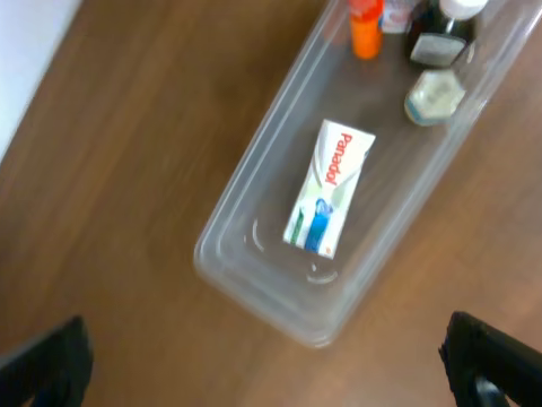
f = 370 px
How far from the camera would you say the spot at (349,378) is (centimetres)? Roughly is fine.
38 cm.
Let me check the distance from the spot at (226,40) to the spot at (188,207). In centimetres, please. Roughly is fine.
Approximately 19 cm.
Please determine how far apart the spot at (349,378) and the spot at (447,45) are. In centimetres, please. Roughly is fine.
Best guess: 33 cm.
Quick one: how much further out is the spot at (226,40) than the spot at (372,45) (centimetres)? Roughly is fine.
The spot at (226,40) is farther by 6 cm.
